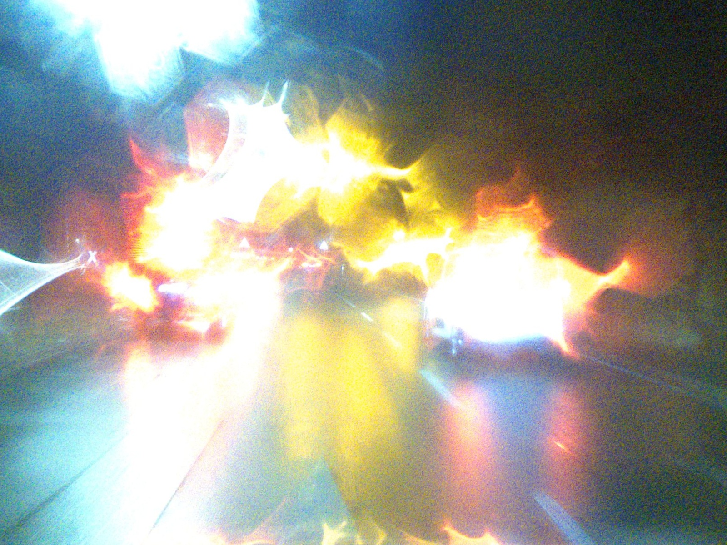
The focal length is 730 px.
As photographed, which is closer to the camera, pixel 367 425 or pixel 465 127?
pixel 367 425

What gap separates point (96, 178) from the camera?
47.5 metres

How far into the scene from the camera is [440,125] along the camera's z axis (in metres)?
38.2

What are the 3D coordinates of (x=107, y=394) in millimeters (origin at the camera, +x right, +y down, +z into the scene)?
(-3020, 1379, 8642)

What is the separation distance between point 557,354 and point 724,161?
418 inches

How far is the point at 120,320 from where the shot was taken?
17.2 metres

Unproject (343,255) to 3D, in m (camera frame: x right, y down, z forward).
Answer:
(-2.13, -1.65, 77.46)

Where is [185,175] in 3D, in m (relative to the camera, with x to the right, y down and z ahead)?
(-7.10, -3.67, 29.17)

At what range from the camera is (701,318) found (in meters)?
11.7

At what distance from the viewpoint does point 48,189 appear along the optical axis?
46522mm

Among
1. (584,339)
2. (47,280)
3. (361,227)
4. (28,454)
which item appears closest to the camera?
(28,454)

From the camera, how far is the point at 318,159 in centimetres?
3893

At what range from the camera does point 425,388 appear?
9.06 metres

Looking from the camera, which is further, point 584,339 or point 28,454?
point 584,339

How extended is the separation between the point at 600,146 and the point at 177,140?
15.9 m

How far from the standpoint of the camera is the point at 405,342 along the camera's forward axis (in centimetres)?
1436

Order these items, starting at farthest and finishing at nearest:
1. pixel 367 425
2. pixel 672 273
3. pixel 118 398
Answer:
pixel 672 273
pixel 118 398
pixel 367 425

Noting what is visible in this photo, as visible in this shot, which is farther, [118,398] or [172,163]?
[172,163]

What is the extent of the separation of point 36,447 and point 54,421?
100 centimetres

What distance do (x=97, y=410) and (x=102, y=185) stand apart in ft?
142

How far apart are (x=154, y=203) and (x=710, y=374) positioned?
23446mm

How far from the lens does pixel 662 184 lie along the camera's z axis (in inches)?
831

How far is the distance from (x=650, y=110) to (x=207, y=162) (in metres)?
16.6
